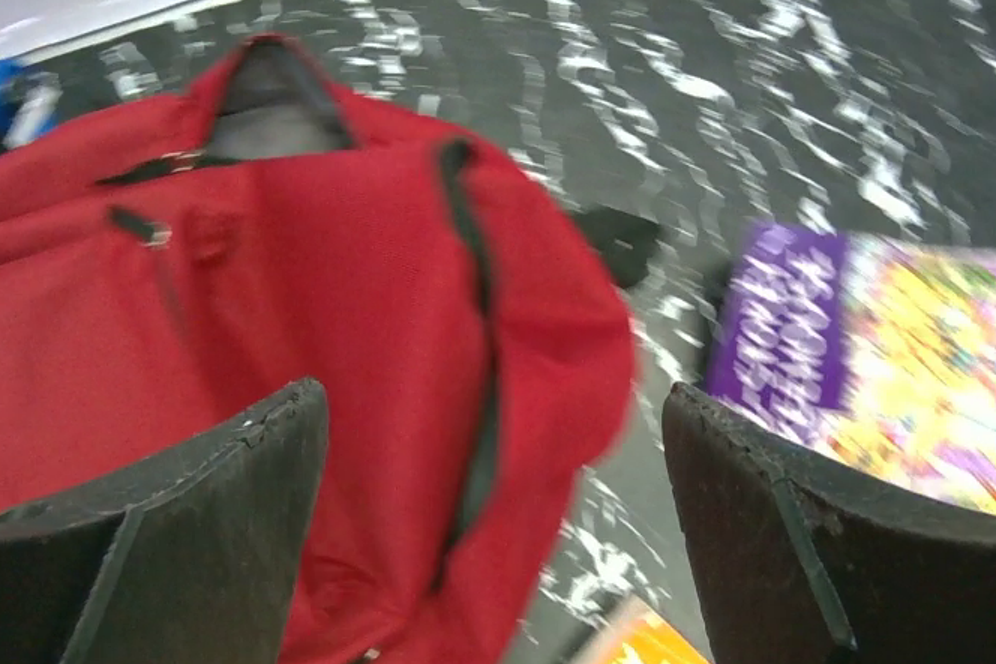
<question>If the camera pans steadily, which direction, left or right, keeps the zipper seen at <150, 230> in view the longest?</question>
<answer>left</answer>
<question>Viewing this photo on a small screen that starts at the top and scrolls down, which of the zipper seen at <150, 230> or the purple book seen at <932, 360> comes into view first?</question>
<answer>the zipper</answer>
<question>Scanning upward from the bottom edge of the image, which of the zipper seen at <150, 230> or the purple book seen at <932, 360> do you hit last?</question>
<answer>the zipper</answer>
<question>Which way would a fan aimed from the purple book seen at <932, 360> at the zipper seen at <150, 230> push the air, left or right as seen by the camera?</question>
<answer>left</answer>
